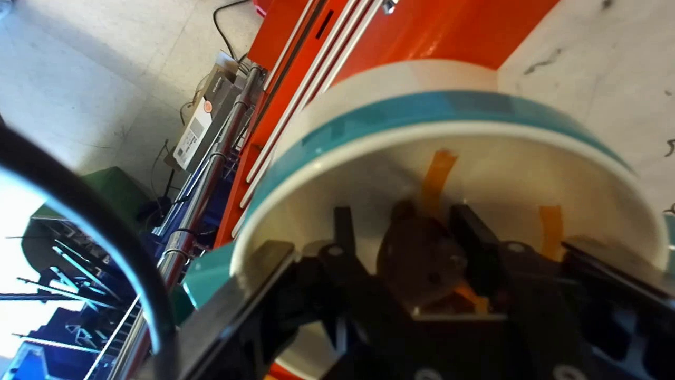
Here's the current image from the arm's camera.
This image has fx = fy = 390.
the spot at pixel <45, 113> depth from viewpoint (inches):
47.5
spatial distance the spot at pixel <45, 113> to the spot at pixel <564, 44> (inches):
57.9
depth at the spot at pixel <369, 225> (inches):
7.0
the spot at pixel <130, 126> z-depth (inches):
49.5
